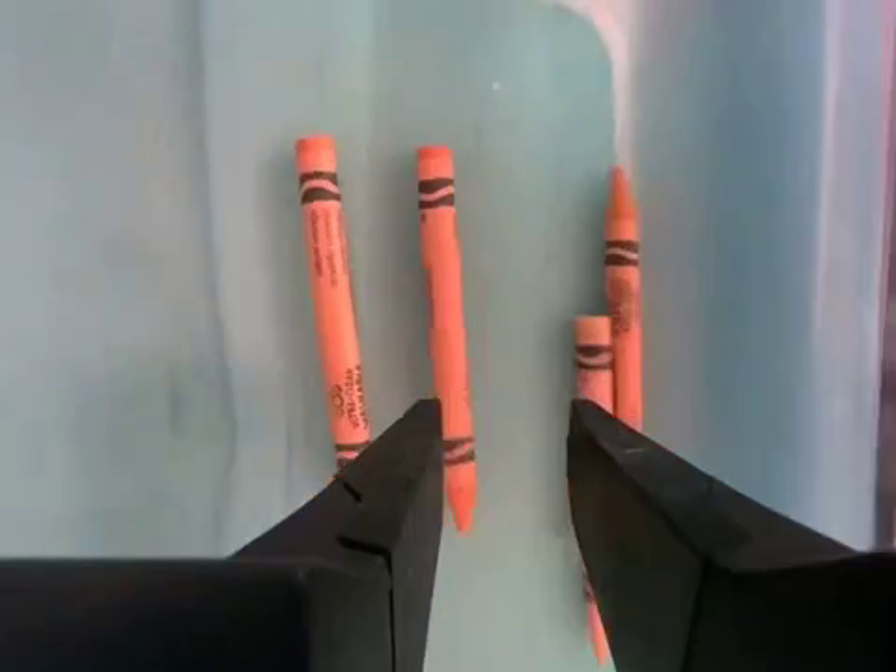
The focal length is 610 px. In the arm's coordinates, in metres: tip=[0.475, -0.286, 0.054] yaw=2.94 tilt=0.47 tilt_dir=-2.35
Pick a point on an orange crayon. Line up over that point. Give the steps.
Orange crayon: at (435, 161)
Going straight down, the gripper lands at: (455, 410)
Error right in the picture ≈ -0.006 m
Error up in the picture ≈ 0.060 m
Picture right, in the arm's axes = (cos(yaw), sin(yaw)) = (cos(2.94), sin(2.94)) = (-0.980, 0.200)
Picture up, in the arm's axes = (-sin(yaw), cos(yaw)) = (-0.200, -0.980)
Move = error right × picture right + error up × picture up = -0.006 × (-0.980, 0.200) + 0.060 × (-0.200, -0.980) = (-0.006, -0.060) m
Target = tip + move = (0.475, -0.286) + (-0.006, -0.060) = (0.469, -0.346) m
Distance to move = √((-0.006)² + (-0.060)²) = 0.060 m
Lined up before the move (within 0.02 m)? 0.060 ≥ 0.02, so no
